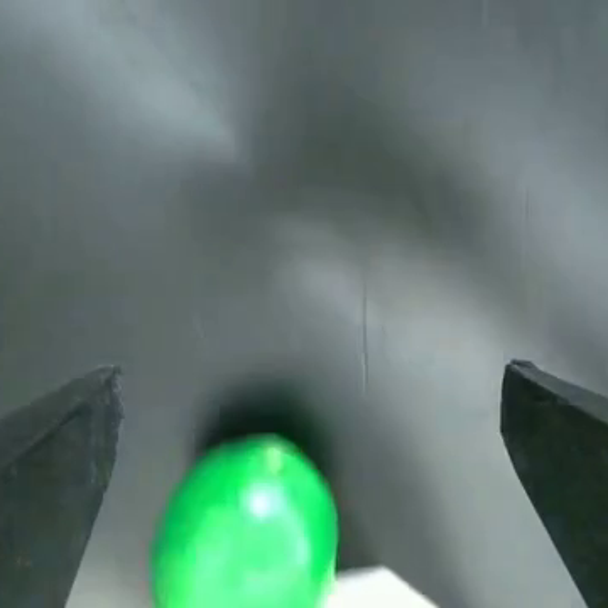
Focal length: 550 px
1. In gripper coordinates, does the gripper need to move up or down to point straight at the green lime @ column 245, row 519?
down
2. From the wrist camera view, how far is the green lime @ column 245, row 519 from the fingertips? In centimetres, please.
9.7 cm
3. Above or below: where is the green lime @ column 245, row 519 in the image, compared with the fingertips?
below
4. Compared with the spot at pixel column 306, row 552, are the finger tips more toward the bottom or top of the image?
top
